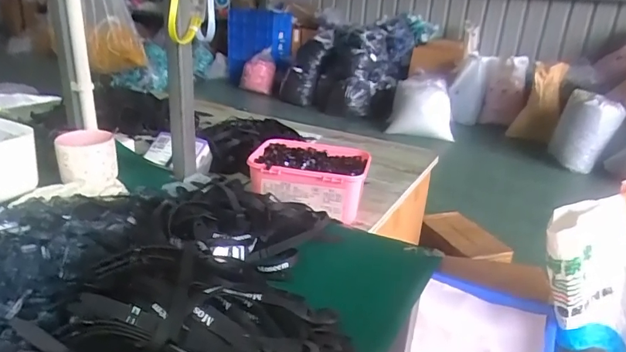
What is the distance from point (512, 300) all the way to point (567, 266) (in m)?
0.341

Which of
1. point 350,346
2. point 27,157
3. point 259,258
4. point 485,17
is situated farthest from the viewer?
point 485,17

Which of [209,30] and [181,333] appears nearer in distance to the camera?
[181,333]

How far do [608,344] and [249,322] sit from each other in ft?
3.906

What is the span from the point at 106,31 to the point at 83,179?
339mm

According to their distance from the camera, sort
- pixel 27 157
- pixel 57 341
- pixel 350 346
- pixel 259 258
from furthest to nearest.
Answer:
pixel 27 157 → pixel 259 258 → pixel 350 346 → pixel 57 341

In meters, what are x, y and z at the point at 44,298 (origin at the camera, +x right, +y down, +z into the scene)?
(-0.258, 0.117, 0.442)

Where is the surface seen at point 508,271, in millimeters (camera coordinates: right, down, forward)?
(669, 326, 1580)

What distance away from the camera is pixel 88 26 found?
91.2 cm

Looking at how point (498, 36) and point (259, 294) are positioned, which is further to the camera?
point (498, 36)

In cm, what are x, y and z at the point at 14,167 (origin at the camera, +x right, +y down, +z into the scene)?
(-48.6, -1.4, 75.2)

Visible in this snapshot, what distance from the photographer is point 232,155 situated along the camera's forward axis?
1.090 metres

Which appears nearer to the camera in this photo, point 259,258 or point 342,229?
point 259,258

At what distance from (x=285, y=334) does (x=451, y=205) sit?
2.255m

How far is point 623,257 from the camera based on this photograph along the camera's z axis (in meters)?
1.153

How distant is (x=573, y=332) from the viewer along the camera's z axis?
1203 mm

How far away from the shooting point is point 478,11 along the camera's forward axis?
7.603ft

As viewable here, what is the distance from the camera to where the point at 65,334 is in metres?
0.387

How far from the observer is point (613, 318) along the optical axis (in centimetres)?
119.8

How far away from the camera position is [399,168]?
1.171m

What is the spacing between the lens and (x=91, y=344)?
0.383 metres

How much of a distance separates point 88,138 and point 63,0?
298mm

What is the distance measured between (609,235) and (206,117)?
1.224 m
